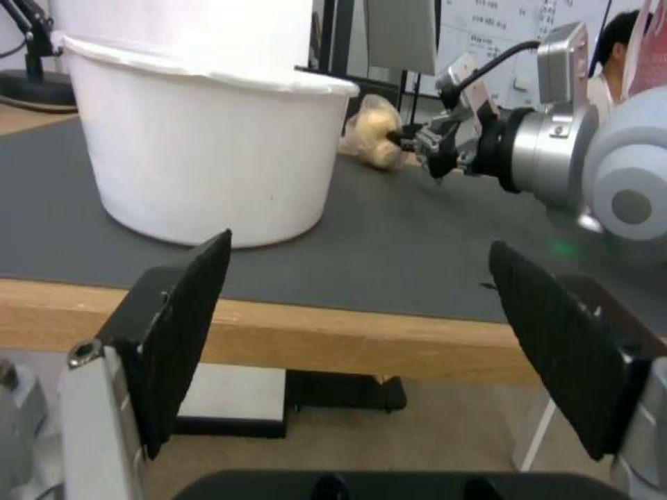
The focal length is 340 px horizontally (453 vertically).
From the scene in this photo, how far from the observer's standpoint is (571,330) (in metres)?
0.084

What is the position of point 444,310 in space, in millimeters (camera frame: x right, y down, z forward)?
(77, 31, 236)

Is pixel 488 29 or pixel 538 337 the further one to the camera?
pixel 488 29

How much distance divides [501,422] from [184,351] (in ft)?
5.111

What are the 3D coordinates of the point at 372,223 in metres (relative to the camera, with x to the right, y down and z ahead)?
(0.039, -0.021, 0.342)

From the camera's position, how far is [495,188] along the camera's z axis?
539 mm

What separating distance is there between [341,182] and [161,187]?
0.252 m

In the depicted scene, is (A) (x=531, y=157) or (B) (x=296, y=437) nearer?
(A) (x=531, y=157)

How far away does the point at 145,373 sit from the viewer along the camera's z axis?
0.077m

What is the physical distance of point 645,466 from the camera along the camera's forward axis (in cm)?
6.8

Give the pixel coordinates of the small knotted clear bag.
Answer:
[374,139]

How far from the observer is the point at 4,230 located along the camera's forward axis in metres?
0.227

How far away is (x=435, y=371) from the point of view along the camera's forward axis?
0.736 ft

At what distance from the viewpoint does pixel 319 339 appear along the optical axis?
20.9 cm

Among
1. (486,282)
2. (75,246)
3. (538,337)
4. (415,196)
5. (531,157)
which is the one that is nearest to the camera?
(538,337)

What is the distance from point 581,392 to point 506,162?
307mm

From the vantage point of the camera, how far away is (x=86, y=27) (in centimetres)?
71.5

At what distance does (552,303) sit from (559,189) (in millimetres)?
275
